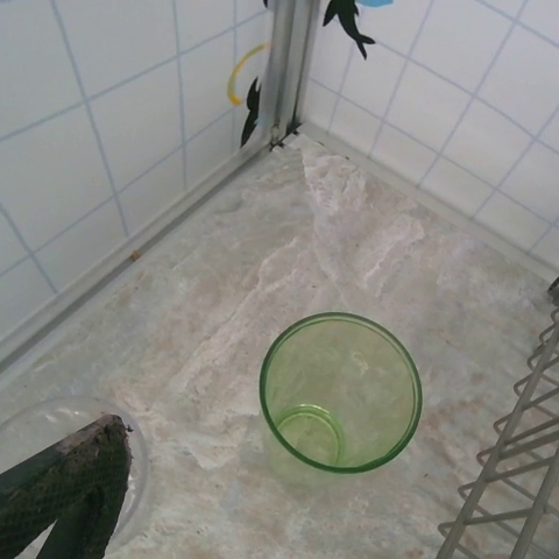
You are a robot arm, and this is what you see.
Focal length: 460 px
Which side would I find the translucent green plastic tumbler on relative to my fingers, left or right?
left
